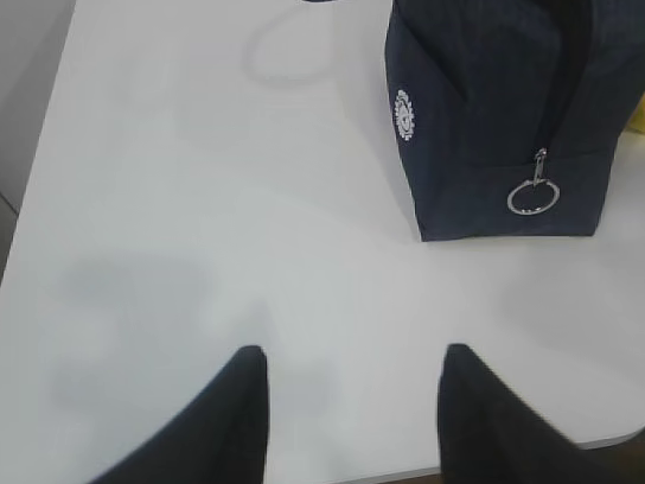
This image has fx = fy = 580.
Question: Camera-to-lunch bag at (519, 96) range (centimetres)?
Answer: 30.0cm

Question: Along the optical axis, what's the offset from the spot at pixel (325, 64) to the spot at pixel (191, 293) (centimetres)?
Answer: -12.9cm

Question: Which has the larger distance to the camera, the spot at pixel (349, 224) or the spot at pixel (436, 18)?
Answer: the spot at pixel (349, 224)

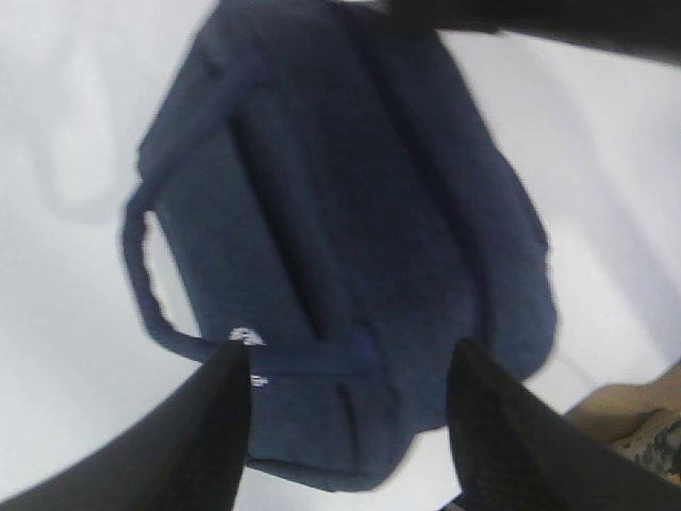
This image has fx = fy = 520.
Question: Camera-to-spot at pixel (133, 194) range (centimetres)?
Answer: 34.8cm

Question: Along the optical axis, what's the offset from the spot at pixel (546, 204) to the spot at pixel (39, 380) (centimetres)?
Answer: -13.2cm

